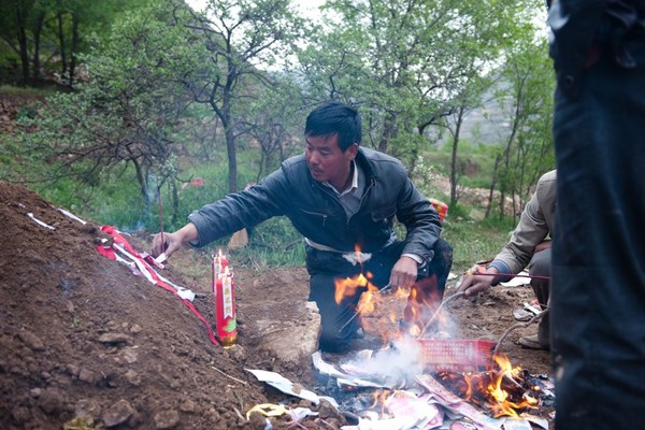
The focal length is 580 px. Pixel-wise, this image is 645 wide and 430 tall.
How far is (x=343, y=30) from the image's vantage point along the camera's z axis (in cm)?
715

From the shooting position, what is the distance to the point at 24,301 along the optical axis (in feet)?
8.94

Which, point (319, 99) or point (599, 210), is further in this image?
point (319, 99)

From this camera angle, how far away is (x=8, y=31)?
1361 cm

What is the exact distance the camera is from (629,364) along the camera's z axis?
1522mm

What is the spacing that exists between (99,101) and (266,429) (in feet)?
17.8

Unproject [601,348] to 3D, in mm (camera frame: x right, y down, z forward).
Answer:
(741, 355, 1534)

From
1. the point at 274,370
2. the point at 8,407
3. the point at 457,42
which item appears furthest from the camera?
the point at 457,42

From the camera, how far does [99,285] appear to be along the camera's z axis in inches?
121

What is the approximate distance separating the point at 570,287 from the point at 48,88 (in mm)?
15157

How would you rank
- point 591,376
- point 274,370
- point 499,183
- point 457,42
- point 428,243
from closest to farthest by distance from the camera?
point 591,376, point 274,370, point 428,243, point 457,42, point 499,183

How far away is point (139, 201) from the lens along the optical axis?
7457 mm

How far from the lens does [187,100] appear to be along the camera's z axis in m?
7.07

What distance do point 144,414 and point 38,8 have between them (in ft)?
42.3

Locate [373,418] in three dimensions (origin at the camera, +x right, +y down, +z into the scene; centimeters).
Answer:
(27, 107, 303)

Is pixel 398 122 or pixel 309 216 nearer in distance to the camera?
pixel 309 216

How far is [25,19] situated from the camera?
519 inches

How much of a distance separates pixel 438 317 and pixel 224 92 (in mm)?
3955

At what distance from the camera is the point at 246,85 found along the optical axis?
24.3ft

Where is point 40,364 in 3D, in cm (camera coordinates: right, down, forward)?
(-120, 64, 245)

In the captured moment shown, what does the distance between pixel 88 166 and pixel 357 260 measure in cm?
422

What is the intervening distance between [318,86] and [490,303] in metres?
3.17

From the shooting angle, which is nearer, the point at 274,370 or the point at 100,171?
the point at 274,370
